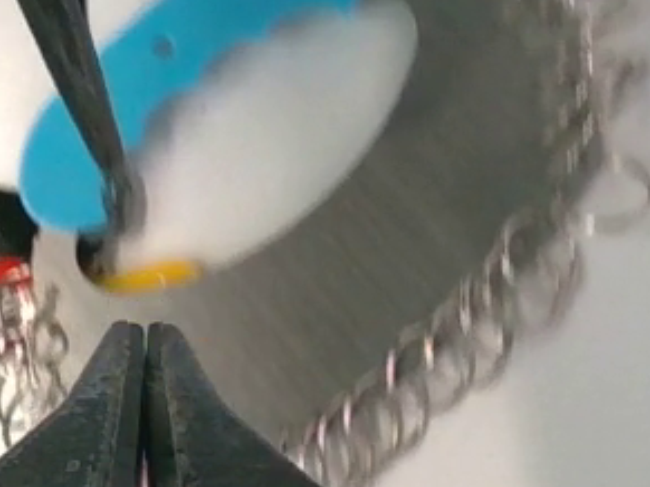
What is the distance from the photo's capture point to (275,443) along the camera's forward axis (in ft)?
0.858

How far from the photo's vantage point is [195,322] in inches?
10.51

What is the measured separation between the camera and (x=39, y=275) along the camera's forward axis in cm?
27.1

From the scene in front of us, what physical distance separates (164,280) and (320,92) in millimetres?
69

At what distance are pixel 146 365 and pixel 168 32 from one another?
0.176 meters

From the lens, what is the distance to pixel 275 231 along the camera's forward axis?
269mm

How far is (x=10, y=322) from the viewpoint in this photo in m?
0.270

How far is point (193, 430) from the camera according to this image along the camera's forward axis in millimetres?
98

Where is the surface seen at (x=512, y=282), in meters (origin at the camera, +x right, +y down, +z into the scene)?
(0.047, 0.010, 0.265)

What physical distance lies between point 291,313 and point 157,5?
9.8cm

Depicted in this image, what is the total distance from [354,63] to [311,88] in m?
0.014

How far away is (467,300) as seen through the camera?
0.868 ft

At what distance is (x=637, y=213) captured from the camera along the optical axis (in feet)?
0.874

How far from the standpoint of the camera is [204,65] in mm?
276

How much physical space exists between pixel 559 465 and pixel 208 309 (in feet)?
0.325

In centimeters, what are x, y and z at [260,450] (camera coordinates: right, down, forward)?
(-0.7, 2.0, 9.5)

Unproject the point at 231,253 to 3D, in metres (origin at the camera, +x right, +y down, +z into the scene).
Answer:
(-0.027, 0.003, 0.269)

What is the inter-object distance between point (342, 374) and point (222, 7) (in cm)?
11.0
